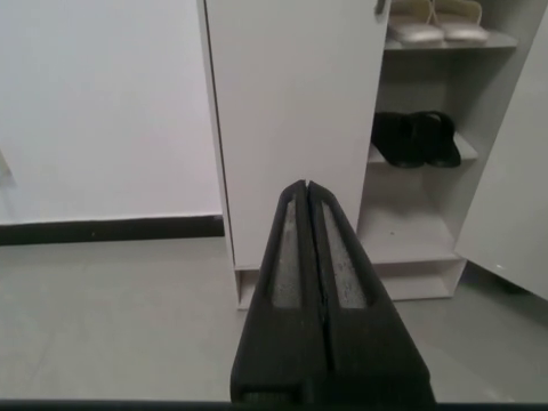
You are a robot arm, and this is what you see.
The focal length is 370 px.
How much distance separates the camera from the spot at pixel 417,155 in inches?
around 30.8 inches
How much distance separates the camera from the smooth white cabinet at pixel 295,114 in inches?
around 25.5 inches
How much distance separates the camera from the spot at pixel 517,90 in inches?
around 25.9 inches
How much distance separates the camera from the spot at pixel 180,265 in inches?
around 42.2 inches
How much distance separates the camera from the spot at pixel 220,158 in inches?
around 26.5 inches
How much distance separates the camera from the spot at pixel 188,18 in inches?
around 32.3 inches
